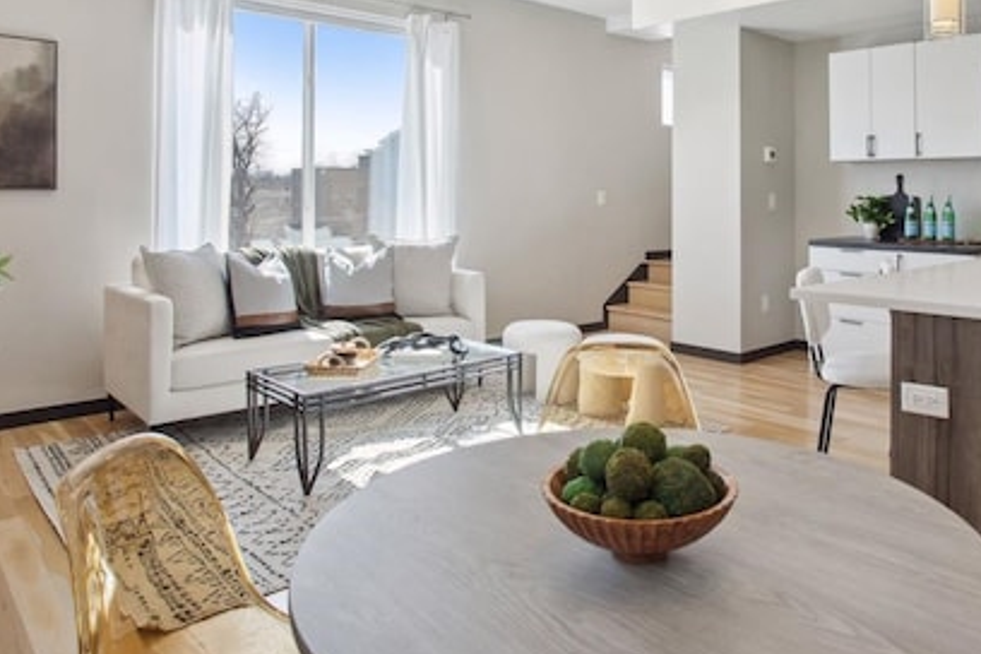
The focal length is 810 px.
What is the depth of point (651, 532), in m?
0.943
